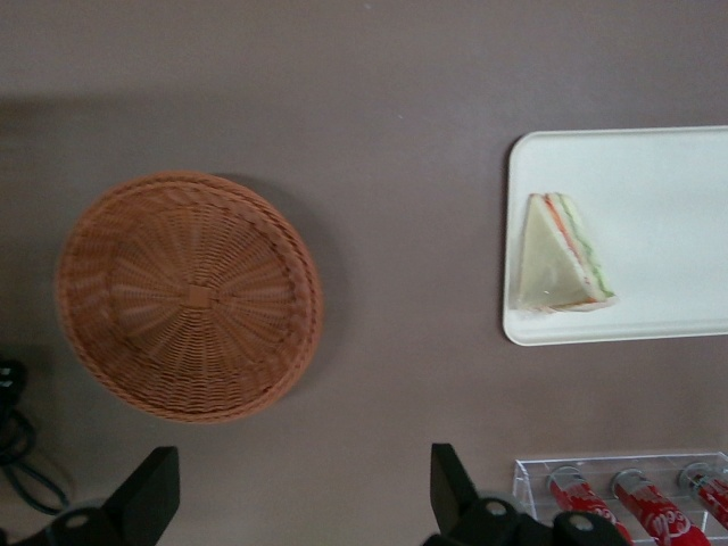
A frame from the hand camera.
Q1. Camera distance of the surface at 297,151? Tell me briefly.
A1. 51.0 centimeters from the camera.

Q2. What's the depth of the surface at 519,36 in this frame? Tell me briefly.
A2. Roughly 49.4 centimeters from the viewpoint.

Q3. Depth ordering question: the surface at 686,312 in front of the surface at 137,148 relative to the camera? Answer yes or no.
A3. no

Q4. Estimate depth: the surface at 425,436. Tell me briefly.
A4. Roughly 60.2 centimeters.

